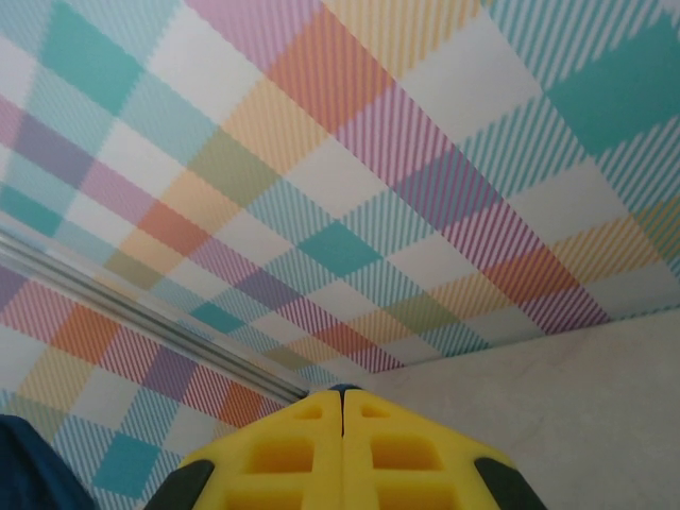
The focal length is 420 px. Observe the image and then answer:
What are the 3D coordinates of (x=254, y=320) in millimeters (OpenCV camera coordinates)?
(-149, 118, 772)

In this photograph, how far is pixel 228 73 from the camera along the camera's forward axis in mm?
397

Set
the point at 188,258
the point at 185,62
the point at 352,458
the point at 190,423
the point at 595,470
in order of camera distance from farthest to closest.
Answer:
the point at 190,423 > the point at 188,258 > the point at 595,470 > the point at 185,62 > the point at 352,458

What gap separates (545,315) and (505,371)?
0.351 feet

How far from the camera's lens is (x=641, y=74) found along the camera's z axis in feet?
1.066

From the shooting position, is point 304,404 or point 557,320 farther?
point 557,320

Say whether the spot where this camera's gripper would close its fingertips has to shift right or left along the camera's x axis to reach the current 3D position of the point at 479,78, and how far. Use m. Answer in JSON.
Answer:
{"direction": "right", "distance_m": 0.121}

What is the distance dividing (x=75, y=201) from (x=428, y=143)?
1.668 ft

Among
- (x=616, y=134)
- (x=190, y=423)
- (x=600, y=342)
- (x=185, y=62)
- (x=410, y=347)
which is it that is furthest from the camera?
(x=190, y=423)

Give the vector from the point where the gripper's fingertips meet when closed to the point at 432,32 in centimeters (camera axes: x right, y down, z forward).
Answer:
(7.7, -21.5, 24.0)

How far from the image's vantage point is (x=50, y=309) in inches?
28.77

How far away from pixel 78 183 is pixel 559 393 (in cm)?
70.7

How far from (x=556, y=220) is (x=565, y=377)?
0.761ft

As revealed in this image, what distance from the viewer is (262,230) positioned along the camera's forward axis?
0.566m

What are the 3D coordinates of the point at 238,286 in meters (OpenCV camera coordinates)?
(-0.160, 0.050, 0.693)

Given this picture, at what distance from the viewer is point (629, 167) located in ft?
1.266

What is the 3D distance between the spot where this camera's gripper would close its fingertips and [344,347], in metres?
0.703

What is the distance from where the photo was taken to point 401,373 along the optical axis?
778 millimetres

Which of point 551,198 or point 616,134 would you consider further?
point 551,198

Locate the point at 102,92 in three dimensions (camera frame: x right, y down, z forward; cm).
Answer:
(-25.0, -17.6, 44.5)

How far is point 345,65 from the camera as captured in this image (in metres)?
0.368

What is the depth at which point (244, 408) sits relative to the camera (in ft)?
3.015

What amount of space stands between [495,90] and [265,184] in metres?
0.269

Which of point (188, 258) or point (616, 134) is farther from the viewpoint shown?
point (188, 258)

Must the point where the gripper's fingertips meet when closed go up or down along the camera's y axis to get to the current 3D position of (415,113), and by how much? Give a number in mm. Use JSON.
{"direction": "up", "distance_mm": 169}

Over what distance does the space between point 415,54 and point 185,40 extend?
8.25 inches

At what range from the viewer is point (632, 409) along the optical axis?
0.473 m
